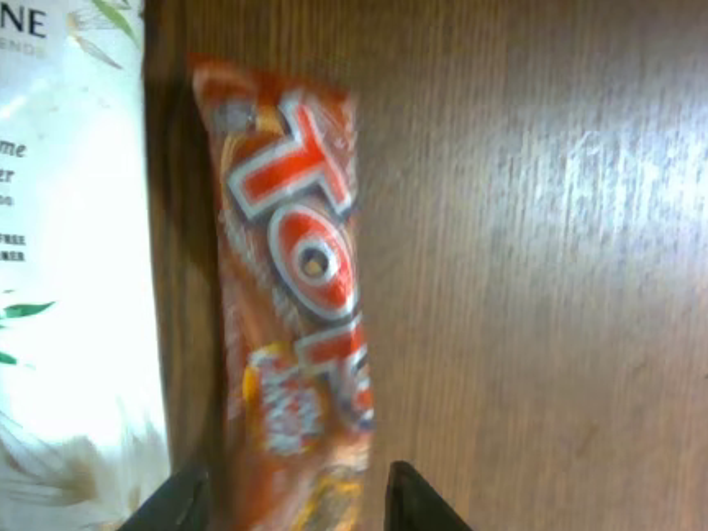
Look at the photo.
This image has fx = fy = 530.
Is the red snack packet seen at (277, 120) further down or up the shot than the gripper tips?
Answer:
up
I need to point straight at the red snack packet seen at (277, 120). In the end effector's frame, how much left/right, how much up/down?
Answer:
0.2 inches left; 2.2 inches up
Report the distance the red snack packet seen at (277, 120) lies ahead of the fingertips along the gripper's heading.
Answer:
2.7 inches
